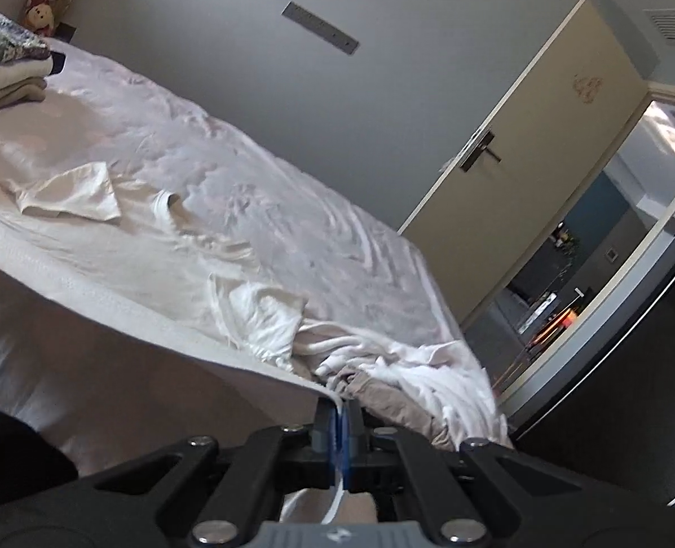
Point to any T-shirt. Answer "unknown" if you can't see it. (123, 246)
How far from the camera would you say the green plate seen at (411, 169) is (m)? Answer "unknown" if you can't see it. unknown
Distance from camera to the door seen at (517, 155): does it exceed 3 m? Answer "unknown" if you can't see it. No
